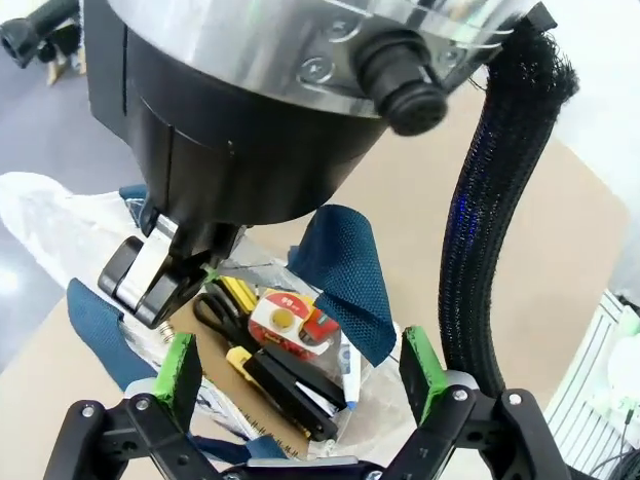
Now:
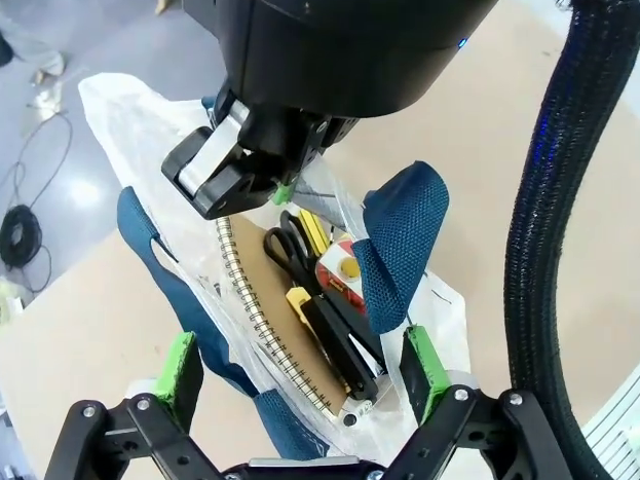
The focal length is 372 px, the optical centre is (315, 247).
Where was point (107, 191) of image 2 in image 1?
[28, 277]
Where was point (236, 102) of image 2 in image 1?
[162, 216]
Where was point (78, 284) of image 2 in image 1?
[20, 382]
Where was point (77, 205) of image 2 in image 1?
out of view
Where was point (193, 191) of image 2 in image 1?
[134, 305]
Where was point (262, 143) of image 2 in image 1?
[193, 250]
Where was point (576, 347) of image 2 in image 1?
[516, 342]
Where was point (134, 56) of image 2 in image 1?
[31, 132]
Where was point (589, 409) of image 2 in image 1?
[544, 393]
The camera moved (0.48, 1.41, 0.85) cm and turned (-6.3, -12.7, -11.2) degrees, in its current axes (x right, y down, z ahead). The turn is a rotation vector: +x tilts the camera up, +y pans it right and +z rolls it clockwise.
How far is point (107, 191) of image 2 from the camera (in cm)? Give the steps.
Same point in image 1: (28, 277)
Lens distortion: too large to triangulate
Depth by eye ≈ 155.8 cm
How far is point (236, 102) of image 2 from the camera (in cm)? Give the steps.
Same point in image 1: (162, 216)
Lens distortion: too large to triangulate
Depth by eye ≈ 9.9 cm
